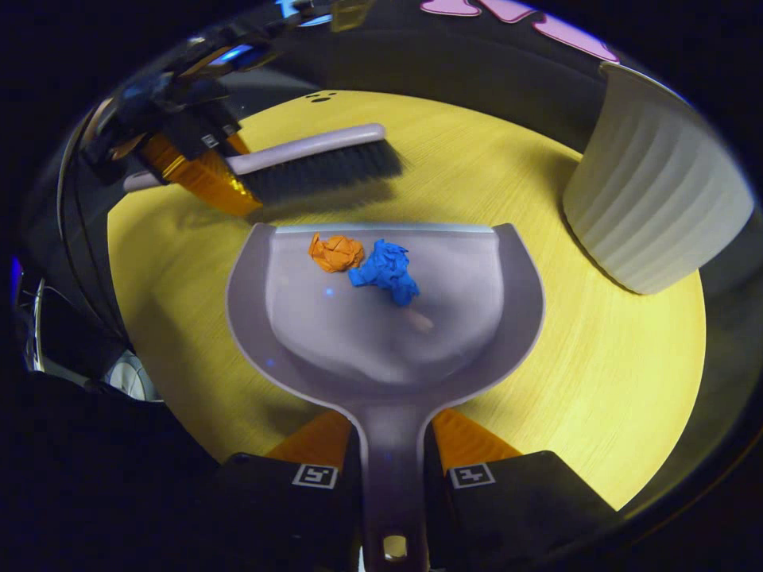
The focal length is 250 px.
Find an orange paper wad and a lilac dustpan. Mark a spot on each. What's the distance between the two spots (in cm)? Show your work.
Orange paper wad: pixel (335, 252), depth ≈ 17.6 cm
Lilac dustpan: pixel (390, 342), depth ≈ 16.5 cm
Offset across the image ≈ 8.0 cm
Depth offset = 17.6 - 16.5 = 1.1 cm
Distance = sqrt(offset across the image^2 + depth offset^2) = sqrt(8.0^2 + 1.1^2) = 8.1 cm
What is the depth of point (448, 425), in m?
0.11
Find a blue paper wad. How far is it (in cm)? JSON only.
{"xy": [382, 270], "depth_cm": 17.4}
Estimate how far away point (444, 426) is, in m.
0.10
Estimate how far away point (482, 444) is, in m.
0.09
